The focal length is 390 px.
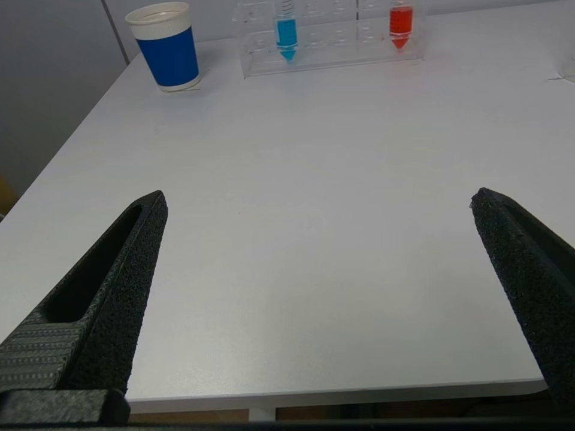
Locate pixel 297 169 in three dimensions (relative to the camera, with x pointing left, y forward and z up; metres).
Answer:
(-0.009, 0.350, 0.042)

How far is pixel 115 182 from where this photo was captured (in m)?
0.370

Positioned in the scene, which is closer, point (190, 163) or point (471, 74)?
point (190, 163)

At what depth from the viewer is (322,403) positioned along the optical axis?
0.205 metres

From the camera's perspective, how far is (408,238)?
273mm

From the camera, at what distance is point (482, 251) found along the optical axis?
0.842ft

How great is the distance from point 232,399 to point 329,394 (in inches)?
2.06

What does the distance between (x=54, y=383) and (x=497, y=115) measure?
0.414 meters

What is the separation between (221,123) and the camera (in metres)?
0.427

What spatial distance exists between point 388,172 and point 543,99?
0.199 meters

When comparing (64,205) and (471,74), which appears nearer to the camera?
(64,205)

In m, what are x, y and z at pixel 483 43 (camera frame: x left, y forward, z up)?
(-0.261, 0.504, 0.228)

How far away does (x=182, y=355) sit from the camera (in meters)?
0.232

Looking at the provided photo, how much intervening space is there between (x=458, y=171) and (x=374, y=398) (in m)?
0.201

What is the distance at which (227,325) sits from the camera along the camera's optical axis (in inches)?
9.52

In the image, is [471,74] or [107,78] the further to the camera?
[107,78]

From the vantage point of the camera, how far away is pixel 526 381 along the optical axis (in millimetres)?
193
